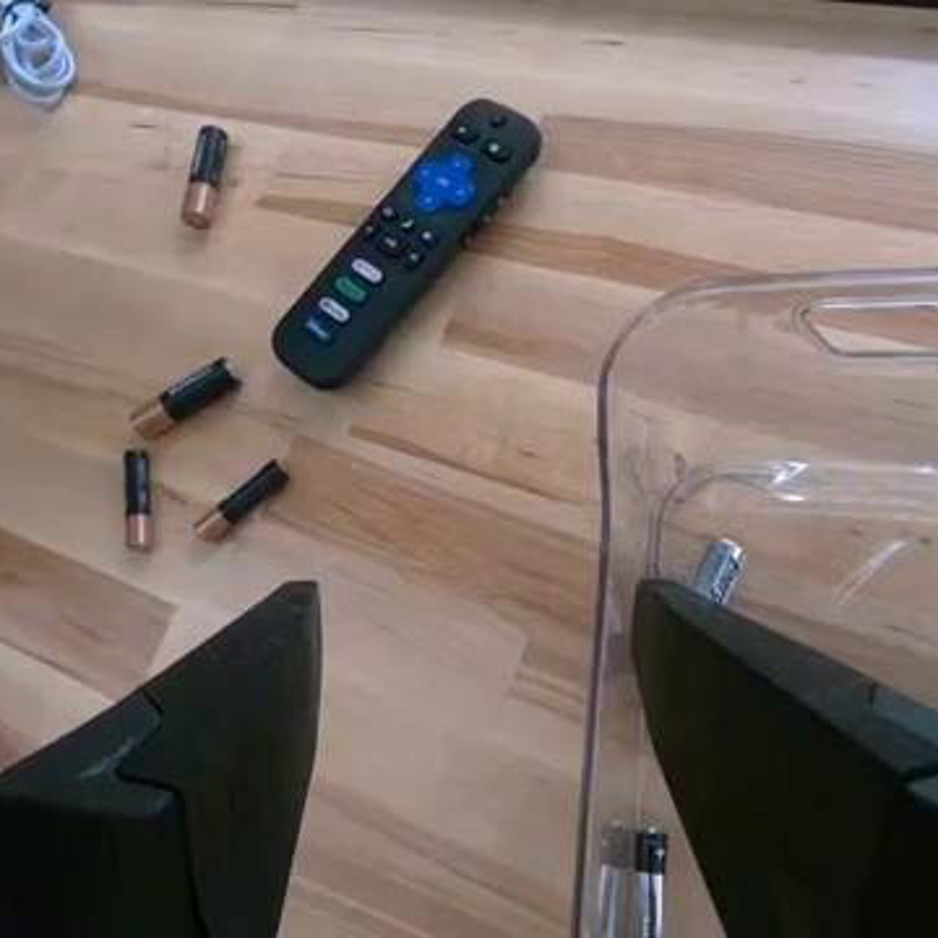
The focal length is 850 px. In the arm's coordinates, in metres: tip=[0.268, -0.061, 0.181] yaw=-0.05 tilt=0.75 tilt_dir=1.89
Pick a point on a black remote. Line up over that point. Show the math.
Black remote: pixel (407, 235)
Where the gripper would land: (625, 703)
Offset right in the picture ≈ -0.068 m
Offset up in the picture ≈ 0.182 m
Picture right, in the arm's axes = (cos(yaw), sin(yaw)) = (cos(-0.05), sin(-0.05)) = (0.999, -0.050)
Picture up, in the arm's axes = (-sin(yaw), cos(yaw)) = (0.050, 0.999)
Move = offset right · picture right + offset up · picture up = -0.068 · (0.999, -0.050) + 0.182 · (0.050, 0.999) = (-0.059, 0.185) m
Goal = tip + move = (0.268, -0.061) + (-0.059, 0.185) = (0.209, 0.124) m
Length of the move = √((-0.059)² + 0.185²) = 0.194 m
Lined up before moving (within 0.02 m)? 0.194 ≥ 0.02, so no
